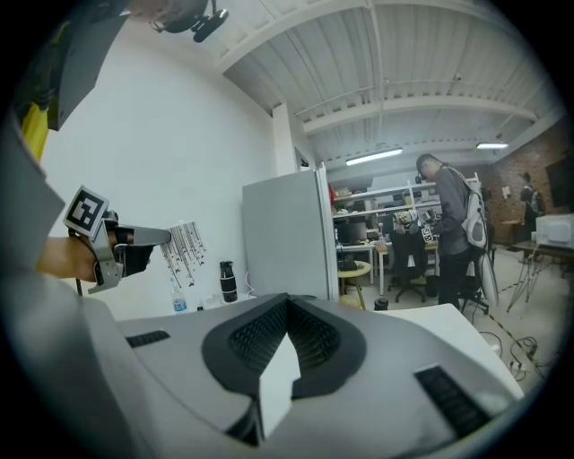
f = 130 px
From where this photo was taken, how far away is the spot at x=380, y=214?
2.62 m
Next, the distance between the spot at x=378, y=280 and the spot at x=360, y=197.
1.92 m
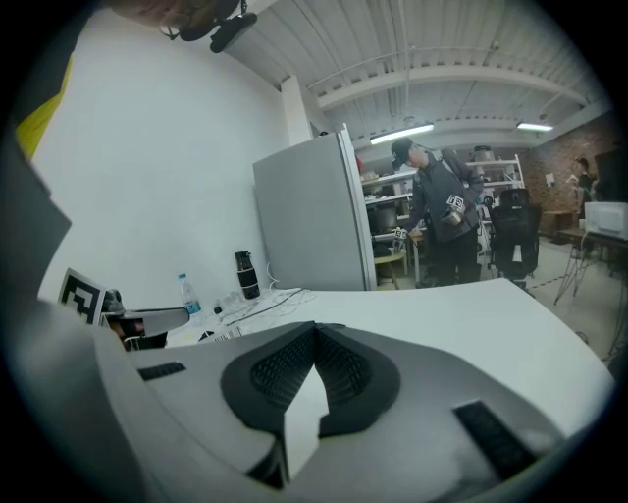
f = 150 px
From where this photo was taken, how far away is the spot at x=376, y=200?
2.95 m
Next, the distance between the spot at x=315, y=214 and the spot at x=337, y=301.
0.40 m
